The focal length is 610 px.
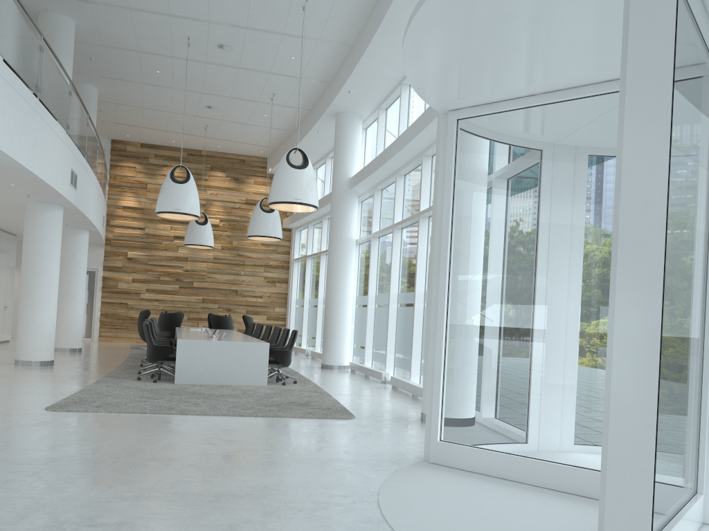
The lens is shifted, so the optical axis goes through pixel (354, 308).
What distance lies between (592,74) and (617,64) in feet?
0.70

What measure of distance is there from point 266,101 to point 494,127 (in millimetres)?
11781

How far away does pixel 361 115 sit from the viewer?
14.8 meters

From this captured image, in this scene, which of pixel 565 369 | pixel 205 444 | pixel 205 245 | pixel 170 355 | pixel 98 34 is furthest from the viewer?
pixel 205 245

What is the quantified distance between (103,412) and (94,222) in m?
8.80

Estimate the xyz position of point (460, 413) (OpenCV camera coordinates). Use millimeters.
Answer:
(908, 911, 5280)

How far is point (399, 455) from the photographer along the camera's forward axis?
563 centimetres

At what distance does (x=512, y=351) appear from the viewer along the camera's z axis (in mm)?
5012

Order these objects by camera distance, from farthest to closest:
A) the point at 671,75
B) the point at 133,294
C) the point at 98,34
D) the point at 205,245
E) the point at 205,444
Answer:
the point at 133,294, the point at 205,245, the point at 98,34, the point at 205,444, the point at 671,75

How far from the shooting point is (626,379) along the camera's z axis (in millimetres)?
2443

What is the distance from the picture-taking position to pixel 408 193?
12214mm

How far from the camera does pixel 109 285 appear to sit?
20.3 m

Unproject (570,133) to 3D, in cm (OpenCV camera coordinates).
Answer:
(169, -137, 480)

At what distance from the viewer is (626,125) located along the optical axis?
2.49 m

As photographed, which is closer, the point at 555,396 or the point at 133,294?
the point at 555,396

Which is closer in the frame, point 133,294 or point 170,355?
point 170,355

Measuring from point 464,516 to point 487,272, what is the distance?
6.91 ft

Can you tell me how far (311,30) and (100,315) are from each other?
12630mm

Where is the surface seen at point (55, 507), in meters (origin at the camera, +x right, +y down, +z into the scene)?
(-1.80, 1.20, 3.69)

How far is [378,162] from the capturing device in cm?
1246

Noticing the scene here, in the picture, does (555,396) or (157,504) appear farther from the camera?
(555,396)

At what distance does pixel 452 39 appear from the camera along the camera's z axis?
13.4 ft

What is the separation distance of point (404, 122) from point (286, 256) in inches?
393
